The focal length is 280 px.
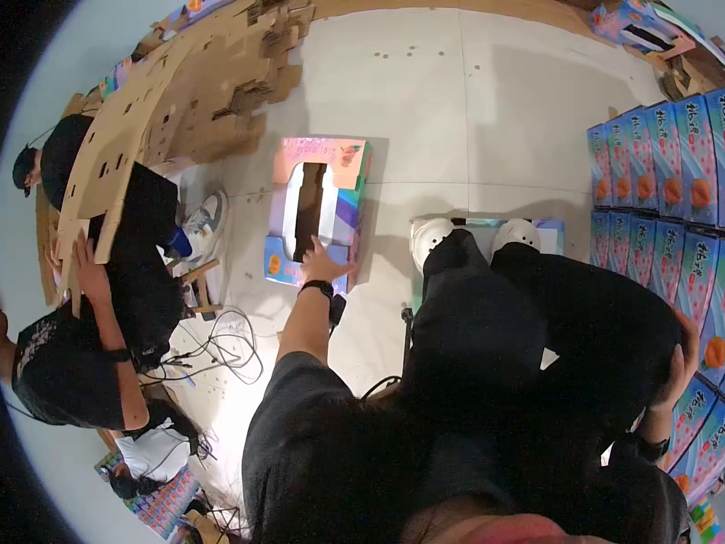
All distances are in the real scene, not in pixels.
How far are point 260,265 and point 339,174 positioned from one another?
1.348 feet

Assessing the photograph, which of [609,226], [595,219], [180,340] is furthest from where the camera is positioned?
[180,340]

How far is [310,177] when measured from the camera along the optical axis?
74.3 centimetres

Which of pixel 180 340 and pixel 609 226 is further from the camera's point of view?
pixel 180 340

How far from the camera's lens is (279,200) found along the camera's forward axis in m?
0.707

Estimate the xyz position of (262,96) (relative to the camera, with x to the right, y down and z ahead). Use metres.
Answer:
(-0.344, -0.550, 0.719)

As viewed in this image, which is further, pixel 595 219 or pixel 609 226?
pixel 595 219

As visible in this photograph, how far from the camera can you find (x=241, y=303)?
0.916 meters

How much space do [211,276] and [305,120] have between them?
63.6 cm

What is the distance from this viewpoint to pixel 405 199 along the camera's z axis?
727 millimetres

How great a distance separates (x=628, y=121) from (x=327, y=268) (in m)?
0.794

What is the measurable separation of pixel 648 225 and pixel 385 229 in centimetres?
68.9

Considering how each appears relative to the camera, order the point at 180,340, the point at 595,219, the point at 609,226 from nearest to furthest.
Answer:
the point at 609,226 < the point at 595,219 < the point at 180,340

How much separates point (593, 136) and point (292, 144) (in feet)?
2.785

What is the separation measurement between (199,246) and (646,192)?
1.285m

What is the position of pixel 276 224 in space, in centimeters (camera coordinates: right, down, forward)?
(-23.7, -12.6, 72.4)

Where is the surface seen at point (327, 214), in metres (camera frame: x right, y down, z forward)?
(-0.090, -0.143, 0.682)

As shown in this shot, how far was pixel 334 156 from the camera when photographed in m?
0.650

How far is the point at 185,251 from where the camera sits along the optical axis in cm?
78.7

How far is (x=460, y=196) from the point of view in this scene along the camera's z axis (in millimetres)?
697

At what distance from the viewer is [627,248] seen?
44.8 cm

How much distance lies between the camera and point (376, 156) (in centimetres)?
71.9
